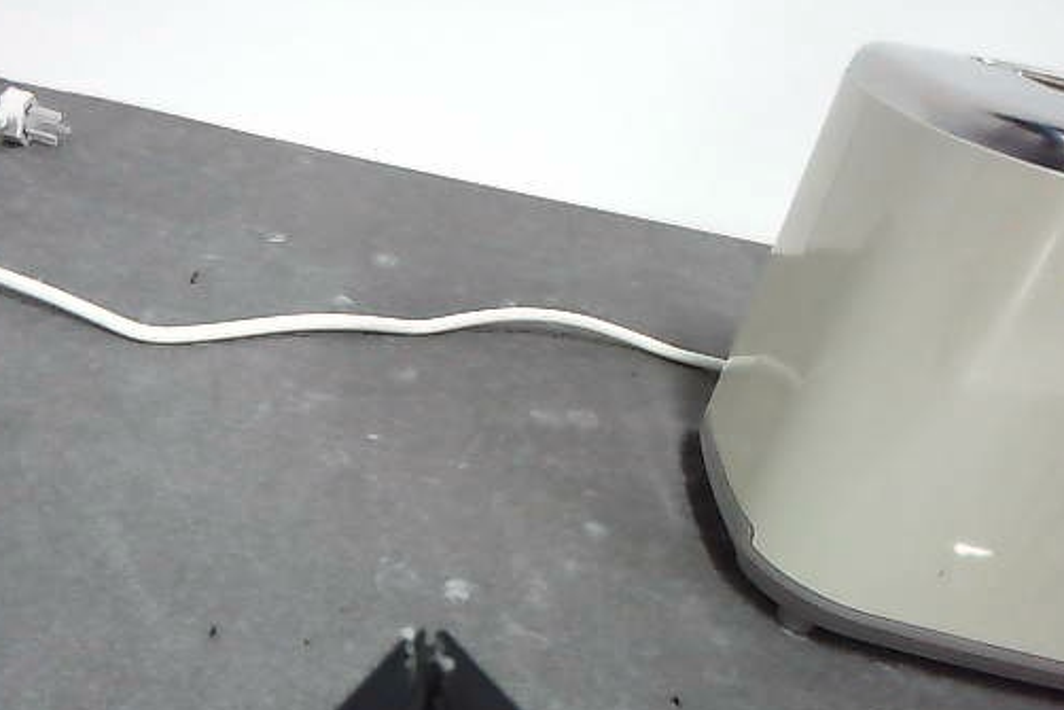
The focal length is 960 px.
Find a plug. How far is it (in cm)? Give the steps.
Position in the image: (26, 123)
Edges: (1, 116), (62, 116)
Size in pixels = 62 - 1 = 61 px
Actual size ≈ 3.9 cm
Depth = focal length × actual size / size in pixels = 960 × 3.9 / 61 = 61.4 cm
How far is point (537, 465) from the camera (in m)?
0.42
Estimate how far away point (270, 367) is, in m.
0.45
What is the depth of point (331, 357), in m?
0.47
